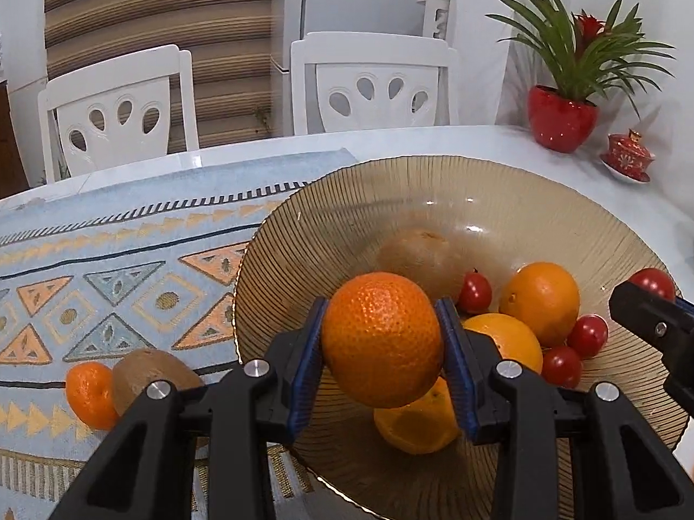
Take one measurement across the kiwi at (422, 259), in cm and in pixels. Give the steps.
Physical size ≈ 5.5 cm
Opposite edges: (388, 239), (462, 283)
Size in pixels = √((462 - 388)² + (283 - 239)²) = 86 px
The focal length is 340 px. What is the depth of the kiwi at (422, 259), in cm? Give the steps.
Distance from the camera = focal length · physical size / size in pixels = 340 · 5.5 / 86 = 21.7 cm
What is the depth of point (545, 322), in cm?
17.4
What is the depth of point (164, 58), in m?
0.480
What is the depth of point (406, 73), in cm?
64.9
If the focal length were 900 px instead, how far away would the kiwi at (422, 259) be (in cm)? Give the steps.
Distance from the camera = focal length · physical size / size in pixels = 900 · 5.5 / 86 = 57.6 cm
